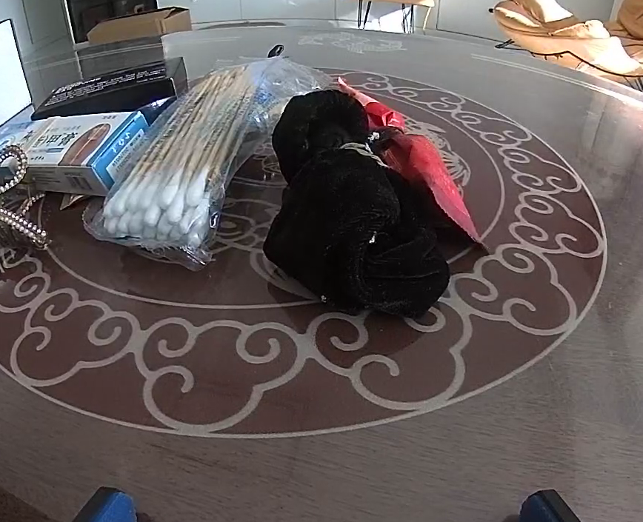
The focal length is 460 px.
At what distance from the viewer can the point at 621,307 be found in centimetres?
16.3

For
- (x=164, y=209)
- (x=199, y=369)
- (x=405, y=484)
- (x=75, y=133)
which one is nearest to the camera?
(x=405, y=484)

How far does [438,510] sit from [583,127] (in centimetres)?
32.8

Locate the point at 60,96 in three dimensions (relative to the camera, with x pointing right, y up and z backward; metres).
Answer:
(-0.182, 0.127, -0.274)

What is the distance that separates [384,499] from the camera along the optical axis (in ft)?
0.35

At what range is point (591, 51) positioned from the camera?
4.474 ft

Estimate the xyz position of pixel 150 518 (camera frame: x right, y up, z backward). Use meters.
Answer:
(-0.047, -0.067, -0.102)

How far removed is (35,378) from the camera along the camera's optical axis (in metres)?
0.14

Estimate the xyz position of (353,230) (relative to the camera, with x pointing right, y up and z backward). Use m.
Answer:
(0.010, 0.009, -0.138)

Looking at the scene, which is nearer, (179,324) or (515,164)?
(179,324)

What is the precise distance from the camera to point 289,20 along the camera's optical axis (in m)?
2.58

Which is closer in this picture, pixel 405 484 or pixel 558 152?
pixel 405 484

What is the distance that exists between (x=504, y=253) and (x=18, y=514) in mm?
206

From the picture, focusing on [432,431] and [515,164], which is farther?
[515,164]

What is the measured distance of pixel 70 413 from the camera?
5.00 inches

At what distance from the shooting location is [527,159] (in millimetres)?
257

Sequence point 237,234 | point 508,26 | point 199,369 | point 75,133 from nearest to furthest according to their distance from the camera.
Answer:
1. point 199,369
2. point 237,234
3. point 75,133
4. point 508,26

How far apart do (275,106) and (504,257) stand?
126 mm

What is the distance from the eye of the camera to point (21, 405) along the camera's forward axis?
0.422 ft

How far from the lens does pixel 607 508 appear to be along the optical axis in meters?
0.10

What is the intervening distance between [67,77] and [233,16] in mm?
2594

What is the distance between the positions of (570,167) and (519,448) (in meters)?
0.20

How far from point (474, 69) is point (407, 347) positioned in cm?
35.2
